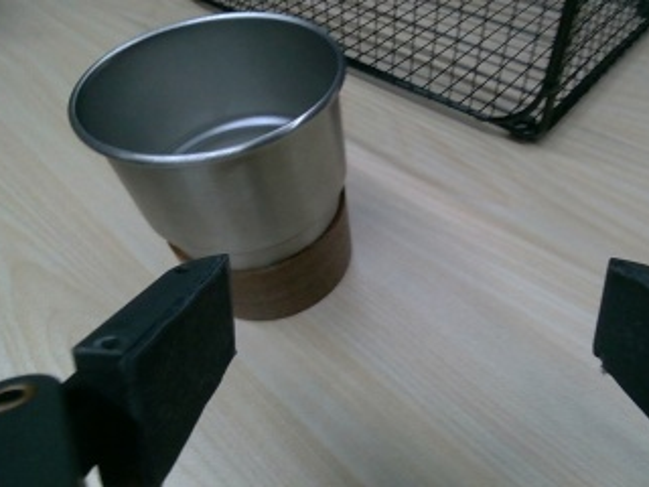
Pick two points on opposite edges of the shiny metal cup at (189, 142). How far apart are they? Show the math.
Real span ≈ 6.8 cm
Opposite edges: (84, 142), (341, 142)
Apparent span = 341 − 84 = 257 px
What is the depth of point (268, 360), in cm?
16.2
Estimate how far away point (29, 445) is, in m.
0.047
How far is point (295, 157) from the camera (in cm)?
11.9
